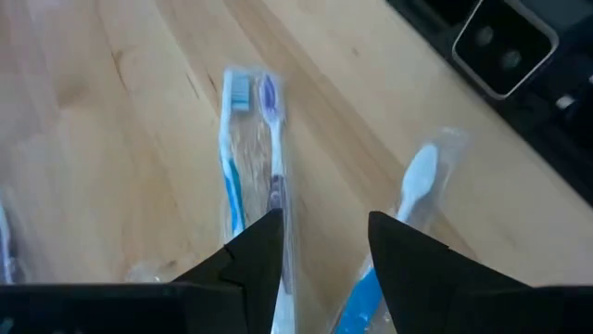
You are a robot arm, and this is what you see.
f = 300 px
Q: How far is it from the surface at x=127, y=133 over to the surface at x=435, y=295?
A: 19.0 centimeters
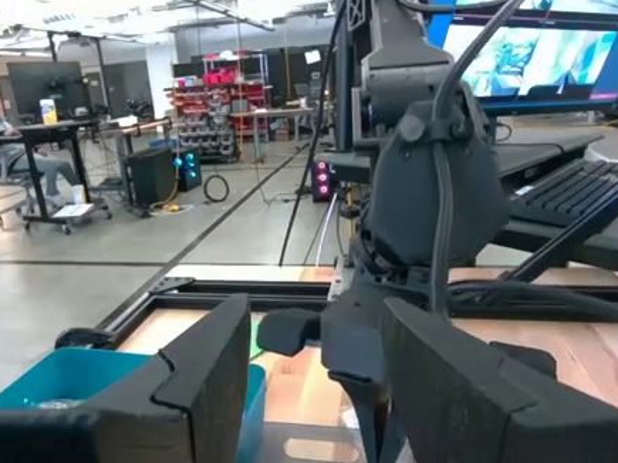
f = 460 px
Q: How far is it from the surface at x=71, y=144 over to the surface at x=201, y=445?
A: 445.7 centimeters
